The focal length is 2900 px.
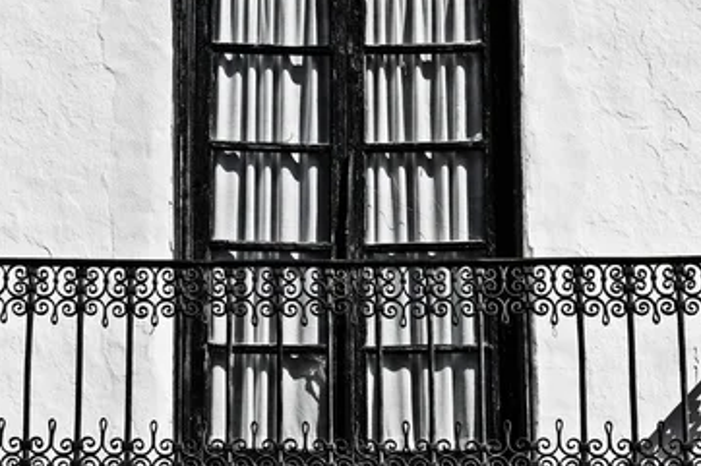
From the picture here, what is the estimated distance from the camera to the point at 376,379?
12.3m

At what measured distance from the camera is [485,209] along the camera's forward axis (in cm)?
1323

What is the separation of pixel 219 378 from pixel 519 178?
163 centimetres

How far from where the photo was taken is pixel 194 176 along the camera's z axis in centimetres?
1326

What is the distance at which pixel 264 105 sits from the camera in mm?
13420

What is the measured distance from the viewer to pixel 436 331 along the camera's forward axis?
43.1 feet

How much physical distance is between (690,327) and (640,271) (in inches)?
23.5

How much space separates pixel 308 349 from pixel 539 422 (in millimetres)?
1097

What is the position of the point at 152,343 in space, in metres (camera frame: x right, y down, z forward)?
(-0.88, 0.49, 12.92)

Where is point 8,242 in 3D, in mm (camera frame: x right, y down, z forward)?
(-1529, 43, 12993)

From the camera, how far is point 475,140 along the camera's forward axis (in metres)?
13.3

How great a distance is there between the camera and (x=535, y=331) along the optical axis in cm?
1291

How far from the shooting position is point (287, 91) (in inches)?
528

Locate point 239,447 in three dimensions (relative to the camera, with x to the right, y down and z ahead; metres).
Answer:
(-0.48, 0.93, 12.50)

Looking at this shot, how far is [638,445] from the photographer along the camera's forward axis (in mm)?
12020

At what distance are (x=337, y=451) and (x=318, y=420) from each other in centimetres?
72

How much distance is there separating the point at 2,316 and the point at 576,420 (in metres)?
2.55

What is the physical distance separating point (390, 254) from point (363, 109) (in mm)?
699
